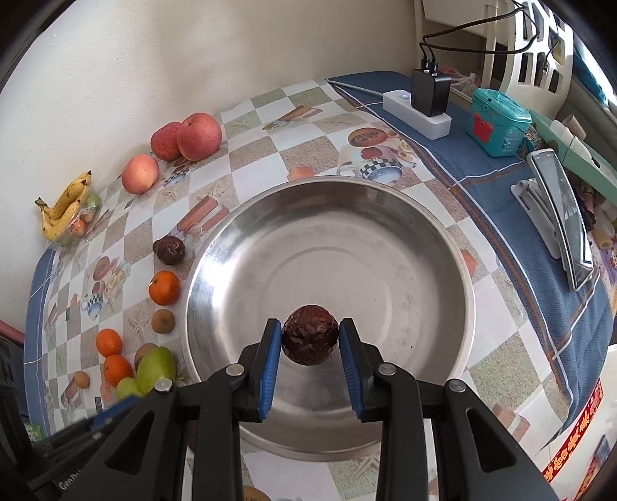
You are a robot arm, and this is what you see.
<question>From the camera's point of view, which is nearer: the point at (391, 417) or the point at (348, 343)?
A) the point at (391, 417) B) the point at (348, 343)</question>
<answer>A</answer>
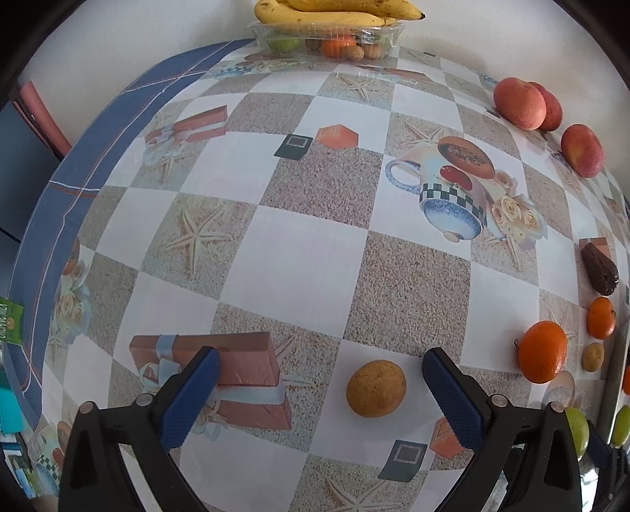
<question>From the camera's point of view, which is nearer: the point at (396, 273) or the point at (351, 89)?
A) the point at (351, 89) B) the point at (396, 273)</question>
<answer>B</answer>
